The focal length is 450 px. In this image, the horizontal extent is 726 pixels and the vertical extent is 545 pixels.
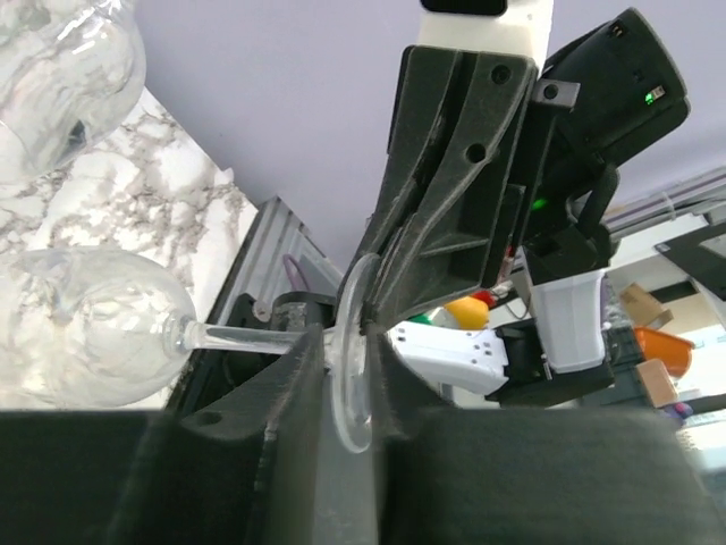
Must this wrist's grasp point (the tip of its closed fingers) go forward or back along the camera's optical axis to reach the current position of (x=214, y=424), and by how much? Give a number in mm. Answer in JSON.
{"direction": "back", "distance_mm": 79}

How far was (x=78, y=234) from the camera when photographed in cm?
41.1

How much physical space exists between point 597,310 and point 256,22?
0.502m

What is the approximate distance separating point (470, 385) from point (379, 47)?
1.372 ft

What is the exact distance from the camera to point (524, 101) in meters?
0.178

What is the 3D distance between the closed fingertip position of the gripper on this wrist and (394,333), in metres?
0.319

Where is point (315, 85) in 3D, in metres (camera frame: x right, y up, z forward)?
(-0.068, 0.255, 0.588)

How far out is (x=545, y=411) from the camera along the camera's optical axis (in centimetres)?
3.4

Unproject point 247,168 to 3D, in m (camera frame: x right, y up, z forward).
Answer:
(-0.183, 0.169, 0.684)

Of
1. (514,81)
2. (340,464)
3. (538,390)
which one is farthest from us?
(340,464)

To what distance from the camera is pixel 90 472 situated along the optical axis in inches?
1.23

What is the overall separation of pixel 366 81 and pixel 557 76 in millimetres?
383

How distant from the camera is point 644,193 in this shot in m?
0.656

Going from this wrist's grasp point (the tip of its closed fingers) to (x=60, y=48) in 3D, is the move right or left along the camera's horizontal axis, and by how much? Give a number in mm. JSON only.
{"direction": "left", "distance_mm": 110}

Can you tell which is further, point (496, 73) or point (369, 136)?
point (369, 136)

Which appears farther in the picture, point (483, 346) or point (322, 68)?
point (322, 68)

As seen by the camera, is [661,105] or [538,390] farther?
[538,390]

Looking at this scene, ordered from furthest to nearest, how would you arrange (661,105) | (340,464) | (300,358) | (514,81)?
(340,464) → (661,105) → (514,81) → (300,358)

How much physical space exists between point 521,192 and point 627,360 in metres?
2.405

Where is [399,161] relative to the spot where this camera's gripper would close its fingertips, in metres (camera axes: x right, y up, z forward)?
(0.020, 0.065, 0.029)

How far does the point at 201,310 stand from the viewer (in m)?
0.504

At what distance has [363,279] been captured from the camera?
0.157m

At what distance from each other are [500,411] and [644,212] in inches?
29.24

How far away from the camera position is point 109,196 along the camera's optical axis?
1.494ft

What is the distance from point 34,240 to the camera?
375 millimetres

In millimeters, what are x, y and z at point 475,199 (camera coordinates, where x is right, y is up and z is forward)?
(48, 34, 195)

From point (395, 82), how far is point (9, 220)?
0.445 metres
